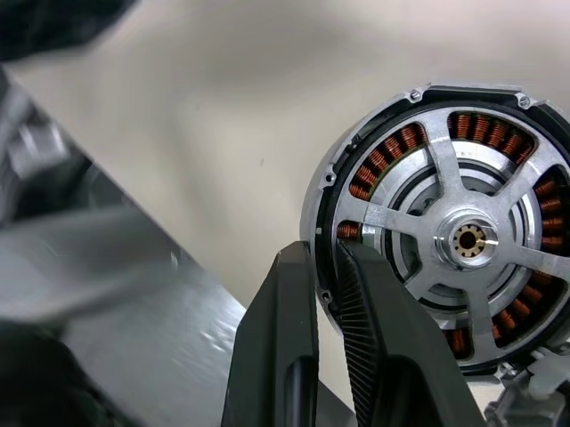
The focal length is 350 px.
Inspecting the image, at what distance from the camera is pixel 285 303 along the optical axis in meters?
0.066

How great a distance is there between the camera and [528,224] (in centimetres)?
9.2

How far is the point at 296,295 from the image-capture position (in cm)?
6.9

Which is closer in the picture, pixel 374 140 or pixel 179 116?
pixel 374 140

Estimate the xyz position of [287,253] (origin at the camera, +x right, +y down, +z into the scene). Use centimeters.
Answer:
(0.1, 0.9, 8.2)

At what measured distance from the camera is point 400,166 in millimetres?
93

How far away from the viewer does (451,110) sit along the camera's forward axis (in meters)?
0.090

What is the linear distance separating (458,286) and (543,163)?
0.038 m

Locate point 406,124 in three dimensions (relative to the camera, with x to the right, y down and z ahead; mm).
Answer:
(32, -24, 91)

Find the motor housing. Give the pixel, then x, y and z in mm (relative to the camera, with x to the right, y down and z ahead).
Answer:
(450,241), at (41, 6, 86)

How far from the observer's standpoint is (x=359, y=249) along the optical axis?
83 mm

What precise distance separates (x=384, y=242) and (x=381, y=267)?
0.020 m

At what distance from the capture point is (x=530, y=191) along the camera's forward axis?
90 millimetres

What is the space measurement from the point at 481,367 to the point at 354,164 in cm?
6.4

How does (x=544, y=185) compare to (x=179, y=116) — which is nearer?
(x=544, y=185)

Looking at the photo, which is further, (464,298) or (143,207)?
(143,207)

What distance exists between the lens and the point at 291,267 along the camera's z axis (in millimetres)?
76
